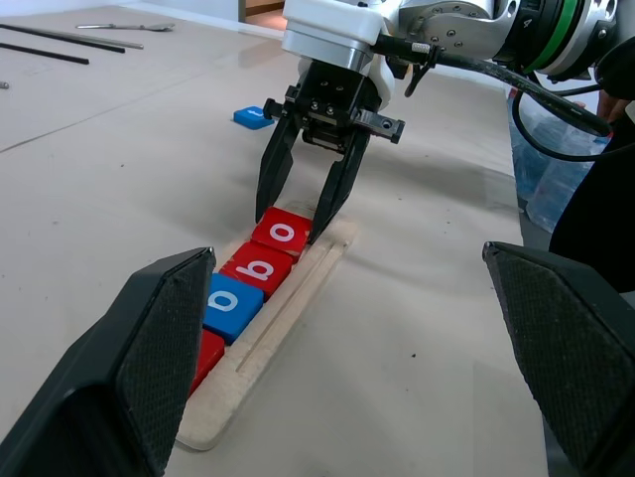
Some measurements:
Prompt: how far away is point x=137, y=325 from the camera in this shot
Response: Somewhere near 6.3 cm.

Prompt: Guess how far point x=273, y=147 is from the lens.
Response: I'd estimate 24.9 cm.

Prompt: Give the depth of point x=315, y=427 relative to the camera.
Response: Around 15.3 cm.

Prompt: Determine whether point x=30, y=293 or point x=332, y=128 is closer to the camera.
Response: Pretty sure it's point x=30, y=293.

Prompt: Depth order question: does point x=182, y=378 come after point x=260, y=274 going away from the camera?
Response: Nope.

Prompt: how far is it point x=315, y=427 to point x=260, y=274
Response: About 8.5 cm apart.

